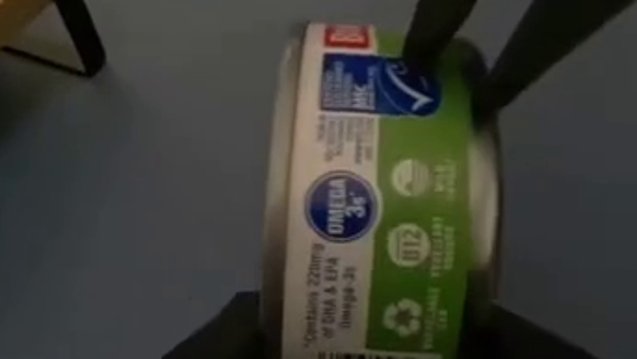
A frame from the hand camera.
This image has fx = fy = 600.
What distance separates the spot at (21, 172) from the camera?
8.0 in
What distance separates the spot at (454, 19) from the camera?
3.6 in
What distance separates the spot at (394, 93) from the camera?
3.7 in
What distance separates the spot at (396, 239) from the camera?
3.5 in
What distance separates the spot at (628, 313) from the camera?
6.3 in
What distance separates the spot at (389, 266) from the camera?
3.5 in
